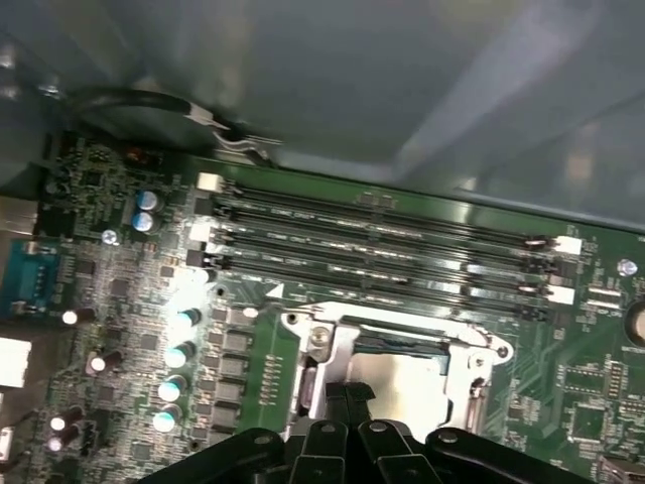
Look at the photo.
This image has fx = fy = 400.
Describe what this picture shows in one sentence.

A black gripper reaches over a green computer motherboard with a metal-framed processor socket, a row of long dark memory slots and many small components, mounted inside a grey metal case.

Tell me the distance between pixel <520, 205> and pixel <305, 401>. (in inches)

4.9

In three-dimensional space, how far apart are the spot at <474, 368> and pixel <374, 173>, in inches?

3.7

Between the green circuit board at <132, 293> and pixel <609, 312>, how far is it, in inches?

8.3

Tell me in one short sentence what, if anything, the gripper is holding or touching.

The gripper's closed black fingers don't appear to be holding anything, though their tips overlap the processor socket in view, so contact can't be ruled out.

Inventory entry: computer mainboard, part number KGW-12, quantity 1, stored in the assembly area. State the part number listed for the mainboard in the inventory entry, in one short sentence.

The mainboard's part number is KGW-12.

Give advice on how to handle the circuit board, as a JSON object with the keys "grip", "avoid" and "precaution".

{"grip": "hold it by its edges", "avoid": "pressing on the capacitors, chips or socket", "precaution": "disconnect the power and ground against static first"}

